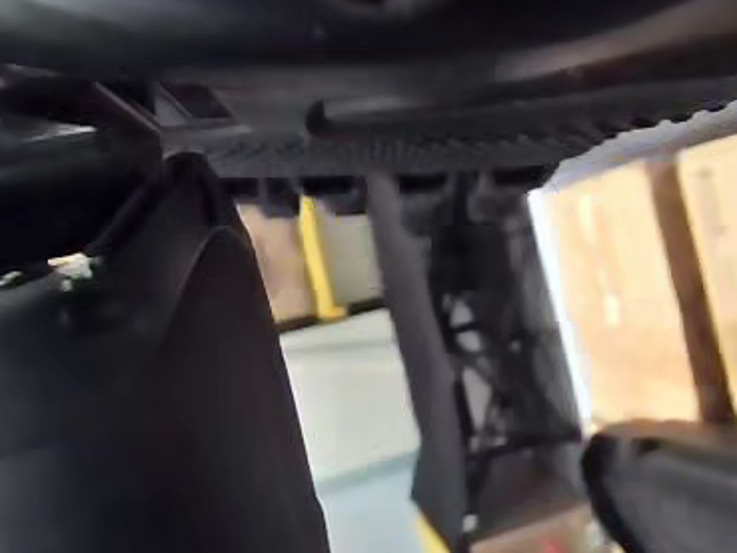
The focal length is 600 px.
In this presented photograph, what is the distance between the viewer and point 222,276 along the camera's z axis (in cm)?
7.1

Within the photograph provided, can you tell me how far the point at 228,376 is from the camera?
6.7cm

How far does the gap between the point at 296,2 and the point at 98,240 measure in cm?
3.0

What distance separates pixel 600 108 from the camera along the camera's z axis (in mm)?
69

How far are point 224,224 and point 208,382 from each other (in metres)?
0.021

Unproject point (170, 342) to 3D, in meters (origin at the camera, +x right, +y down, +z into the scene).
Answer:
(-0.020, 0.007, 0.060)

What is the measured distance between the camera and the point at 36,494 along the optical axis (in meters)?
0.054

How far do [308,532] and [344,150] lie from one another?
0.050 m

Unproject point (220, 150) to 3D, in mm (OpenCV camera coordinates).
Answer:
(-21, -18, 82)

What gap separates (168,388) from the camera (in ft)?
0.193

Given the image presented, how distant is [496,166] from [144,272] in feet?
0.175

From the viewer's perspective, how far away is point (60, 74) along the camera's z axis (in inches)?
2.28

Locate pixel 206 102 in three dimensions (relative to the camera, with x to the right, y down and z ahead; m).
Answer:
(-0.018, -0.019, 0.065)

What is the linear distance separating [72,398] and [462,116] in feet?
0.166

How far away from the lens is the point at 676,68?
6.3 centimetres

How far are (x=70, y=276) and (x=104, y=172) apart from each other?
0.061ft

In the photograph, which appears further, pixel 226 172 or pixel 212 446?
pixel 226 172

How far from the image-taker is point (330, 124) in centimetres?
7.2

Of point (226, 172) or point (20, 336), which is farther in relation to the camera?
point (226, 172)

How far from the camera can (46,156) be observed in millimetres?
64

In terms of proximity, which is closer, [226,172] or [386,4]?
[386,4]
